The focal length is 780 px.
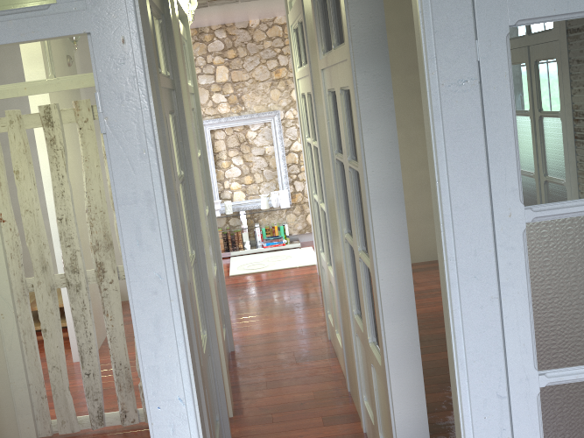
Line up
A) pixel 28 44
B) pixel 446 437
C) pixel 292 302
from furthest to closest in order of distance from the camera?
pixel 292 302
pixel 28 44
pixel 446 437

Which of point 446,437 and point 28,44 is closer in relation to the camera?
point 446,437

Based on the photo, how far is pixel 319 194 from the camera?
5.51m

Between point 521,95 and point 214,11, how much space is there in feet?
23.2

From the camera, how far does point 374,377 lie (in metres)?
3.86

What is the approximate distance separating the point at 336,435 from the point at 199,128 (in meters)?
2.61

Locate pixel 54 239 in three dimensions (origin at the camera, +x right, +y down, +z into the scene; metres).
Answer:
(-1.96, 0.17, 6.30)

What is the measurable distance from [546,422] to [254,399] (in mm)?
3352

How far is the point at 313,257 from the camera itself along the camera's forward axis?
9.43m

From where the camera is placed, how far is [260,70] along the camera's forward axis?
1014 cm

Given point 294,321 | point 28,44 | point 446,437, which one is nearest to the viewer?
point 446,437

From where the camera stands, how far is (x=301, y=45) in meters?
5.40

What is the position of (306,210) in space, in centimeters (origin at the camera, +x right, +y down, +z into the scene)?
(20, -11, 1046)

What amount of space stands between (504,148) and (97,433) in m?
3.81

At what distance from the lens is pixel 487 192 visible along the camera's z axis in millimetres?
1943

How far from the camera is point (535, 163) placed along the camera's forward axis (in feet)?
6.45

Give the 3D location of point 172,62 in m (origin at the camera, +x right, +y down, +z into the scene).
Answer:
(-0.65, -0.85, 4.18)

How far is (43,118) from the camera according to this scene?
182 inches

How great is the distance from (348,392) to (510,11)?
12.0 feet

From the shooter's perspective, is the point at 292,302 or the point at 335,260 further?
the point at 292,302

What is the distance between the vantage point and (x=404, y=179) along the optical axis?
8420 millimetres

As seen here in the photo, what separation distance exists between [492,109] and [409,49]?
652 centimetres

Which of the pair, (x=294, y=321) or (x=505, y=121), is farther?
(x=294, y=321)
